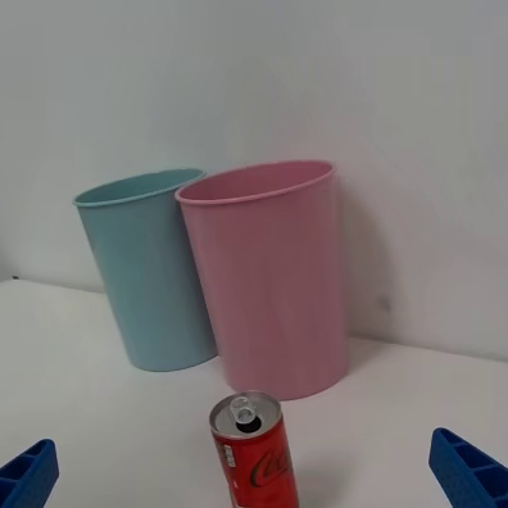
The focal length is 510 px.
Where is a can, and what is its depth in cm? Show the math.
Position in the image: (252, 440)
Endpoints: (225, 472), (290, 459)
Size in the image = √((290 - 225)² + (472 - 459)²) = 66 px
Real size ≈ 4.8 cm
Depth = focal length · real size / size in the image = 510 · 4.8 / 66 = 37.1 cm
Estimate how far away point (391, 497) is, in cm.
39.7
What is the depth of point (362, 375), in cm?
55.6
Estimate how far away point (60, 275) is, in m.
0.997
